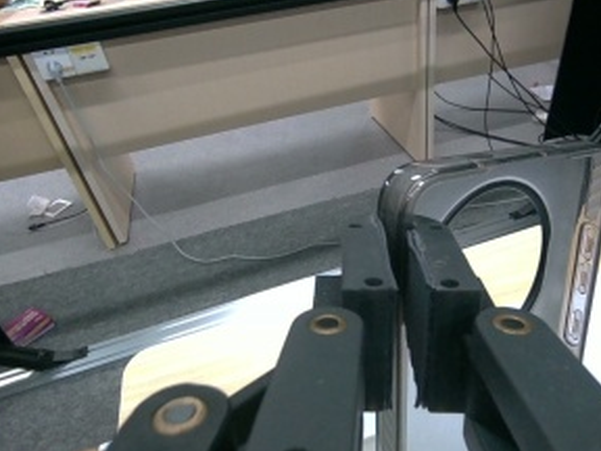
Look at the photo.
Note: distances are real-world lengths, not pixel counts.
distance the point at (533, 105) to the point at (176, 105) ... 1.57 m
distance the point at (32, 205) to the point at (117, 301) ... 0.83 m
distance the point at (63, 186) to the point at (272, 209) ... 1.03 m
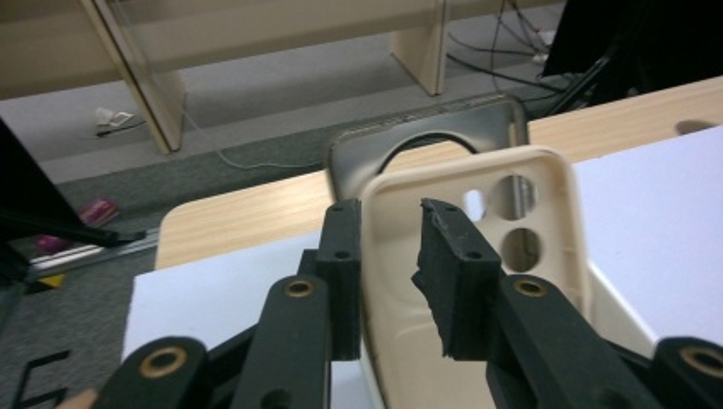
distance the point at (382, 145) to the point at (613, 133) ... 0.38 m
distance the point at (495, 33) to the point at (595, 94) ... 0.92 m
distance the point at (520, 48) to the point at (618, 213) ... 2.00 m
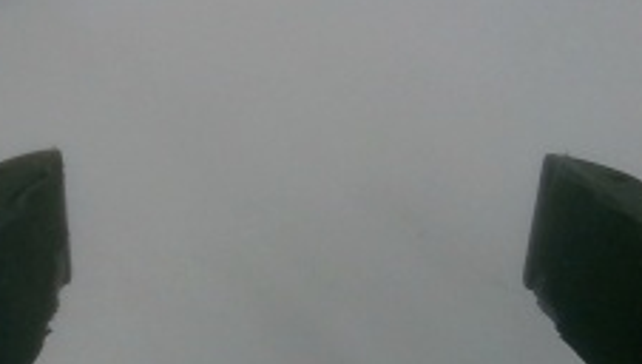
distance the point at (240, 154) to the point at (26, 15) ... 0.15 m
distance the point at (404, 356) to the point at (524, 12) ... 0.21 m
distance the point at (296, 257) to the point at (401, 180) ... 0.06 m
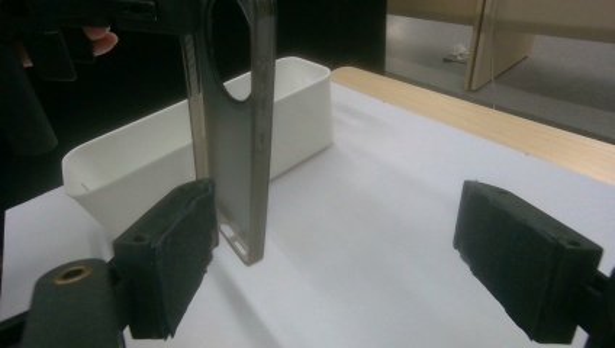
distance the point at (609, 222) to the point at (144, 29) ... 0.37 m
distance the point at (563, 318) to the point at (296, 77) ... 0.38 m
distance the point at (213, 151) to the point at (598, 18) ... 1.62 m
